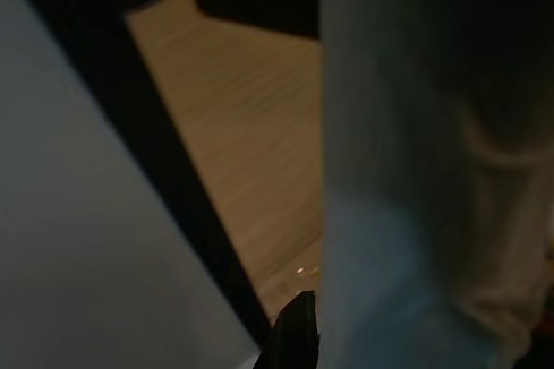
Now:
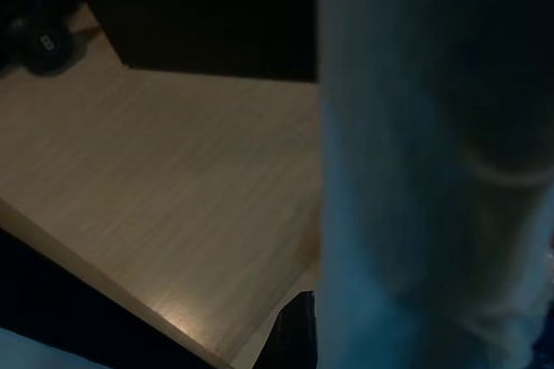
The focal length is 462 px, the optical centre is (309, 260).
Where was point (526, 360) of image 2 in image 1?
on the gripper
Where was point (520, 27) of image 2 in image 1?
on the gripper
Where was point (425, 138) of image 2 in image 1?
on the gripper
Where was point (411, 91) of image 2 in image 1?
on the gripper
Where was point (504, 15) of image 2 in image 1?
on the gripper
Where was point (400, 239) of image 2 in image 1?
on the gripper
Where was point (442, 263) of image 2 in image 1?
on the gripper
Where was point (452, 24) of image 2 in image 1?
on the gripper
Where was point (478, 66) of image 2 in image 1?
on the gripper
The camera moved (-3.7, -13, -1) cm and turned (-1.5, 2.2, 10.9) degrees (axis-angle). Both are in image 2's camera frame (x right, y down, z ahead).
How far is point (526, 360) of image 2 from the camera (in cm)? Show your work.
Same point in image 1: it moves with the camera, so can't triangulate
Depth ≈ 5.8 cm
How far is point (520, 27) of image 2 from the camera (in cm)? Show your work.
Same point in image 1: it moves with the camera, so can't triangulate
Depth ≈ 3.7 cm
